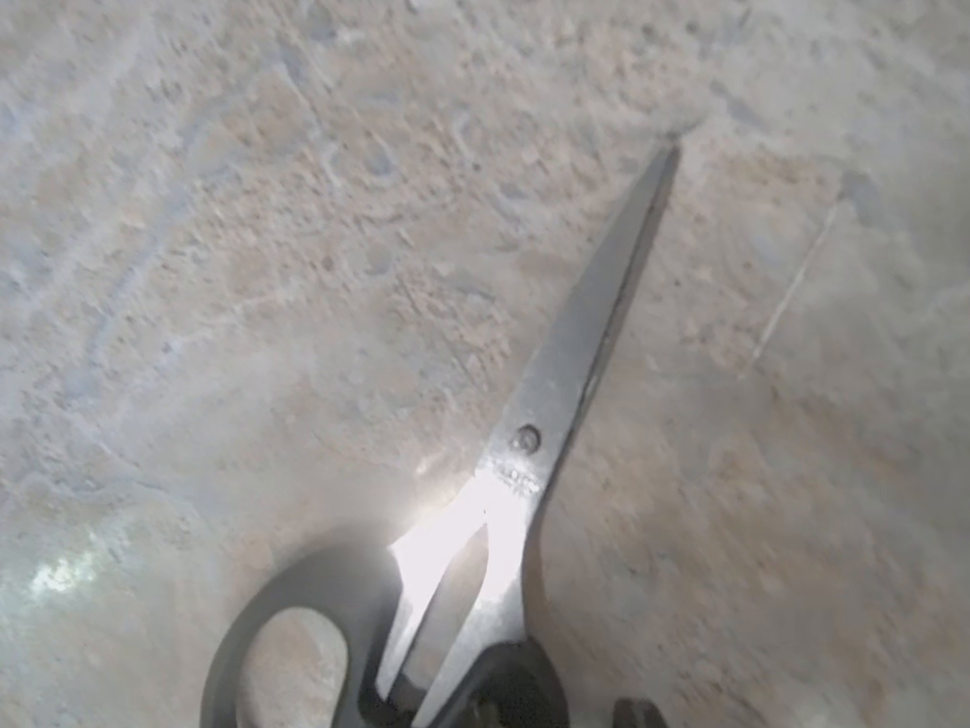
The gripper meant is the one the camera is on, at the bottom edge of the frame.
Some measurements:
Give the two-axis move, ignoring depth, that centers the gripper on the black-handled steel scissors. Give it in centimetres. left 2.8 centimeters, up 1.5 centimeters
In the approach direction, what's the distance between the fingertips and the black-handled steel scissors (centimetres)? approximately 0.8 centimeters
